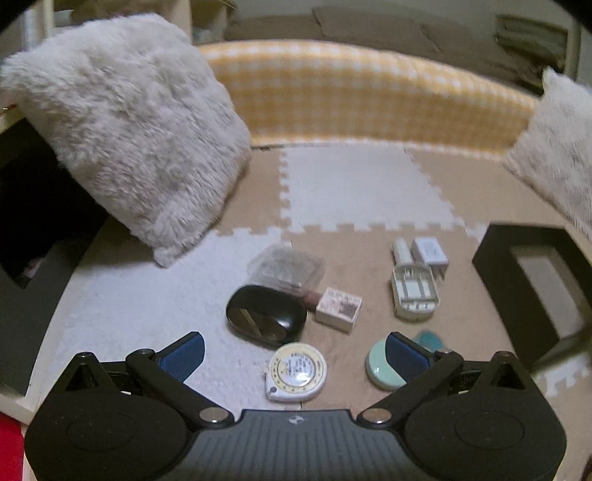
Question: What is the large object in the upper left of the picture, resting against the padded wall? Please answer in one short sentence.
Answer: It is a fluffy, light grey cushion.

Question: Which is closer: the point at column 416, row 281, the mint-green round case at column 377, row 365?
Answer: mint-green round case

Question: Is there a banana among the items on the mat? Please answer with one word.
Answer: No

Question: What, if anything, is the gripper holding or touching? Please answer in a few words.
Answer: Nothing; the gripper is empty.

